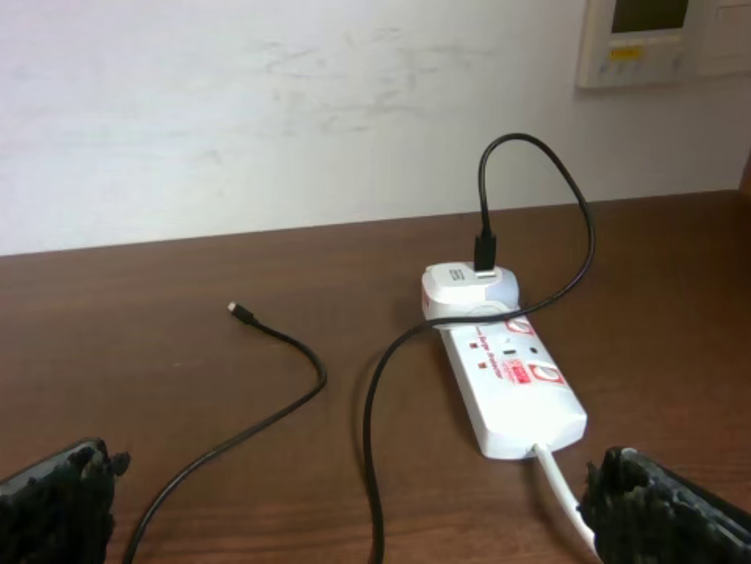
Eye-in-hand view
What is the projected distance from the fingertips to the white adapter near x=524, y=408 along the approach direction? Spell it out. Seventeen centimetres.
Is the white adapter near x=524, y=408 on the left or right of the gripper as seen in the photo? Right.
